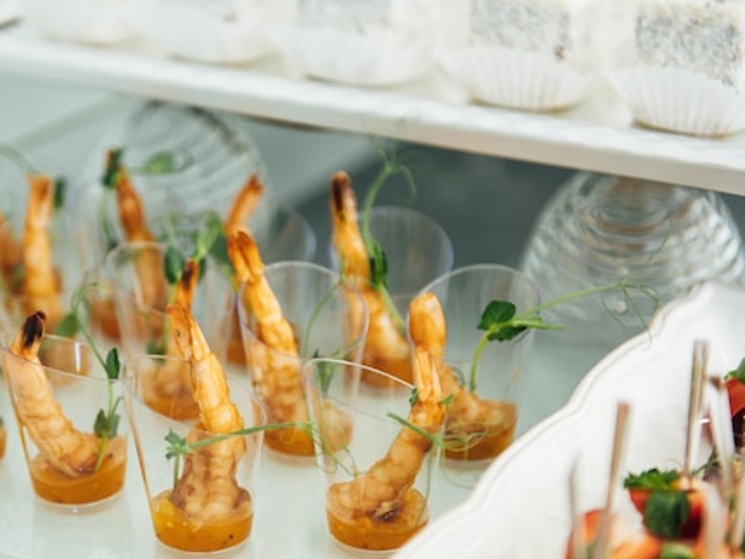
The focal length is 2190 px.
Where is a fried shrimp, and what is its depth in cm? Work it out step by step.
Pixel: (211, 462)
Edge pixels: (184, 307), (208, 551)
Size in pixels = sqrt((208 - 184)^2 + (551 - 307)^2) = 245 px
Physical size: about 7.3 cm
Distance from the camera = focal length * physical size / size in pixels = 2190 * 7.3 / 245 = 65.3 cm
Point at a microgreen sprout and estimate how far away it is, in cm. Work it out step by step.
Pixel: (533, 317)
Edge pixels: (476, 345), (647, 288)
Size in pixels = sqrt((647 - 476)^2 + (345 - 288)^2) = 180 px
Physical size: about 5.6 cm
Distance from the camera = focal length * physical size / size in pixels = 2190 * 5.6 / 180 = 68.1 cm
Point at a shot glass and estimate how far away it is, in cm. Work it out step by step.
Pixel: (192, 461)
Edge pixels: (154, 355), (225, 552)
Size in pixels = sqrt((225 - 154)^2 + (552 - 355)^2) = 209 px
Physical size: about 6.3 cm
Distance from the camera = focal length * physical size / size in pixels = 2190 * 6.3 / 209 = 66.0 cm
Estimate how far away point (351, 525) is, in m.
0.657
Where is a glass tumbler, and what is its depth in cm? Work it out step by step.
Pixel: (481, 360)
Edge pixels: (464, 481), (483, 263)
Size in pixels = sqrt((483 - 464)^2 + (481 - 263)^2) = 219 px
Physical size: about 6.9 cm
Distance from the camera = focal length * physical size / size in pixels = 2190 * 6.9 / 219 = 69.0 cm
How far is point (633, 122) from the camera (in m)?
0.731
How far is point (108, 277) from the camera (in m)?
0.755
